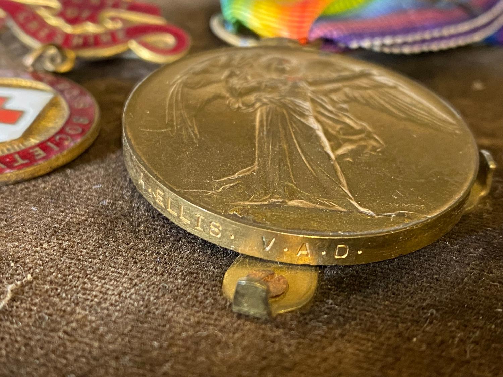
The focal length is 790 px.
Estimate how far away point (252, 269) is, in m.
0.072
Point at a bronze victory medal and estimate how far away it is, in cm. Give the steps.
Location: (299, 154)
Opposite edges: (123, 129), (473, 182)
Apparent size = sqrt((473 - 123)^2 + (182 - 129)^2) = 354 px
Physical size: about 3.5 cm
Distance = focal length * physical size / apparent size = 790 * 3.5 / 354 = 7.8 cm
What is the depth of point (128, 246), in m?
0.076
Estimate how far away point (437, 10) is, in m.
0.111
